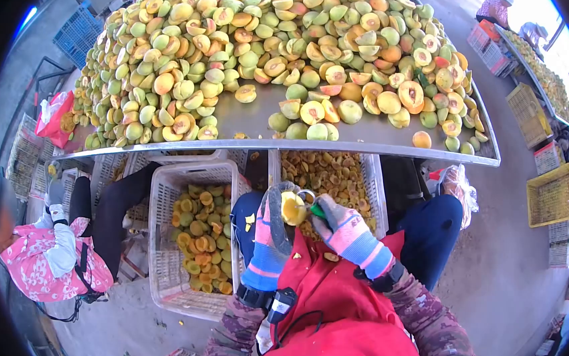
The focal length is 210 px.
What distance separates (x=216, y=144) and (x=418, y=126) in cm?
56.6

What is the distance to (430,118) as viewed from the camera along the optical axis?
1.551 ft

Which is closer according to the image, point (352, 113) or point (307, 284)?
point (307, 284)

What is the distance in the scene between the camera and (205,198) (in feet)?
2.659

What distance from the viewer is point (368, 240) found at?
0.298 meters

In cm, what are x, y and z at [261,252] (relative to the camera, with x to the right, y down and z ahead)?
(-3.5, 11.2, 29.5)

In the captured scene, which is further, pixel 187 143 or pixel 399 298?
pixel 187 143

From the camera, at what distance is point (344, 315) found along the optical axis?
31.0 centimetres

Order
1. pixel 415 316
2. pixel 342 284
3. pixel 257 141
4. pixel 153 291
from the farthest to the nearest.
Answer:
1. pixel 153 291
2. pixel 257 141
3. pixel 342 284
4. pixel 415 316

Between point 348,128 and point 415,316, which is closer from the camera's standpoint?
point 415,316

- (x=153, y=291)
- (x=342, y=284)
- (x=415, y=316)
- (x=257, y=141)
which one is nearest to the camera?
(x=415, y=316)

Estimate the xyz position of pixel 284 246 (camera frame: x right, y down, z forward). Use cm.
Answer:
(-0.1, 10.7, 31.0)

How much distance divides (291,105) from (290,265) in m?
0.380

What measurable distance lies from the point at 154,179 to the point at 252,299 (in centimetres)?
63.1

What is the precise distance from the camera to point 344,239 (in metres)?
0.296

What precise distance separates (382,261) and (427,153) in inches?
12.53

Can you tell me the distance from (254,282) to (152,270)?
558 mm

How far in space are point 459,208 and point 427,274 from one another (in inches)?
6.89

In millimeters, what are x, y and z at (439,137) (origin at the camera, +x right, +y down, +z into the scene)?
(478, -130, 493)

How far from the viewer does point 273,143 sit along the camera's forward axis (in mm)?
474

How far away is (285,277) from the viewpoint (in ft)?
1.411

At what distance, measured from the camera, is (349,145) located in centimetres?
44.6

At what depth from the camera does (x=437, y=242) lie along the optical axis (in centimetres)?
33.3
